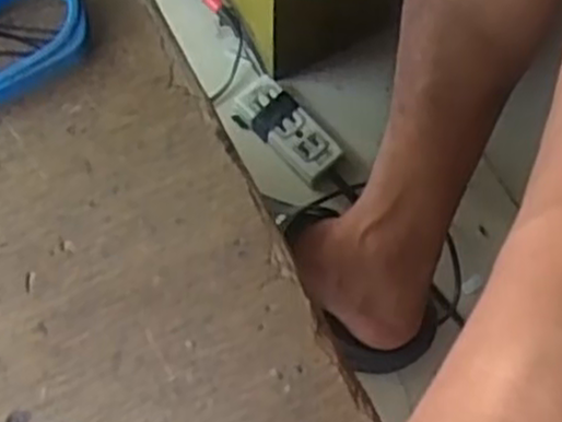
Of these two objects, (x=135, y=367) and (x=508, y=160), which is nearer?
(x=135, y=367)

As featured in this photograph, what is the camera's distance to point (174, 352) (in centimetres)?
21.7

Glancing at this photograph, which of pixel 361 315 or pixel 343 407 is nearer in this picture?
pixel 343 407

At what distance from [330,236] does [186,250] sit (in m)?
0.39

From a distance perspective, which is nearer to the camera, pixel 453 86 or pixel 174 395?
pixel 174 395

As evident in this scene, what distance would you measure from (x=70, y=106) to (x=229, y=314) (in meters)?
0.08

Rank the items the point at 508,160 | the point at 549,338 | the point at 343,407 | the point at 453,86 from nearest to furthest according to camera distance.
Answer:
the point at 549,338, the point at 343,407, the point at 453,86, the point at 508,160

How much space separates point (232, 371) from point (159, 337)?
2.2cm

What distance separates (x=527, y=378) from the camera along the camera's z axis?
160 millimetres

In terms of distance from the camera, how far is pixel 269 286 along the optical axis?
0.731 ft

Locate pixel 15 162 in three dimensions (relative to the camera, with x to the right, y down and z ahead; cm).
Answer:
(-7.7, -1.4, 23.4)

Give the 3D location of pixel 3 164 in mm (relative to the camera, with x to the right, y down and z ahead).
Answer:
(-80, -13, 234)

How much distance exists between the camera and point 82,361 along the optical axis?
216 millimetres

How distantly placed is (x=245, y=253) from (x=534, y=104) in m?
0.52

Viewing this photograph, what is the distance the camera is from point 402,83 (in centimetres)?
55.6

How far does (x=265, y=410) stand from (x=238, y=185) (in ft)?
0.21

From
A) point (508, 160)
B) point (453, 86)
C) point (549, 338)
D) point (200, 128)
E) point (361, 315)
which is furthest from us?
point (508, 160)

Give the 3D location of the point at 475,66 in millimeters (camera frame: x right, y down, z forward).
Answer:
(121, -91, 507)

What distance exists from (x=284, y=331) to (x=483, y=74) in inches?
13.41

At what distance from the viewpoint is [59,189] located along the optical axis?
232 millimetres

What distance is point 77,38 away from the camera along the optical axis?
234 mm

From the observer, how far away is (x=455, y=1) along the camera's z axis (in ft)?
1.60

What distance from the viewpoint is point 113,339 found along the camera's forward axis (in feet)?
0.72
